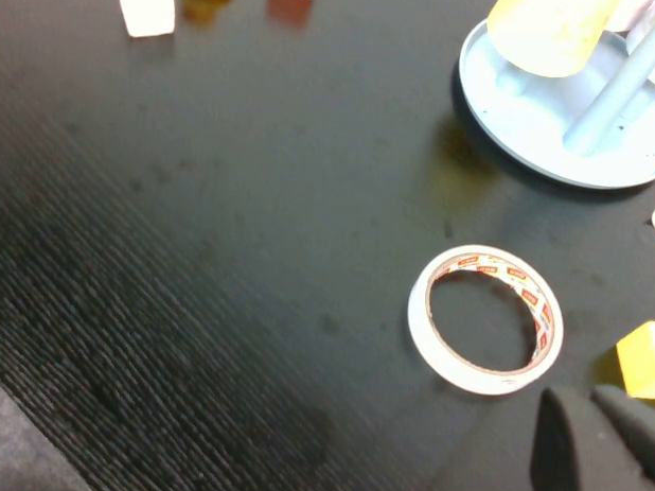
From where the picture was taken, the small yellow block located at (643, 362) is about 14.7 inches away.
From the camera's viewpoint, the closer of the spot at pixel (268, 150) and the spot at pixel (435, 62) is the spot at pixel (268, 150).
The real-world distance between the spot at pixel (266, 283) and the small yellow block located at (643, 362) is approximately 8.8 inches.
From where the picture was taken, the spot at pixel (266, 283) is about 14.7 inches away.
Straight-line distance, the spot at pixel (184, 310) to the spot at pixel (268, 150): 5.0 inches.
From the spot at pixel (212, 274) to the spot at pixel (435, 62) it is 9.8 inches.
